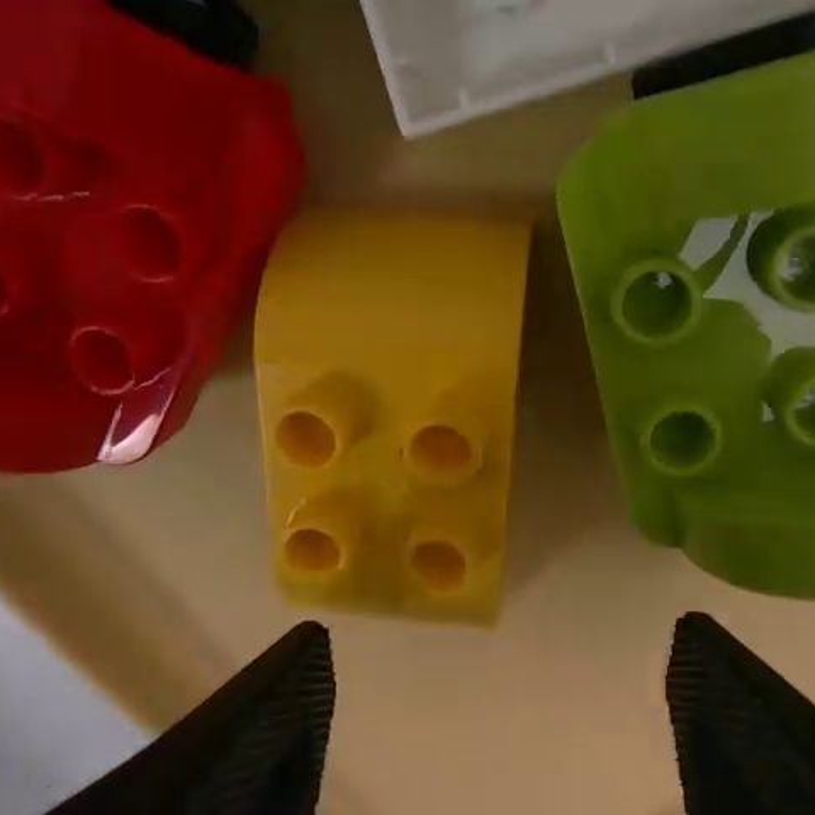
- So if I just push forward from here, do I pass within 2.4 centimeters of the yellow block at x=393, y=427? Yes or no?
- no
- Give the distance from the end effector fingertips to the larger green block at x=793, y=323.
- 5.9 centimeters
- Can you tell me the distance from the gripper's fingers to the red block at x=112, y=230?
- 7.2 centimeters
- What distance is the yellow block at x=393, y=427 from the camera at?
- 8.2 centimeters
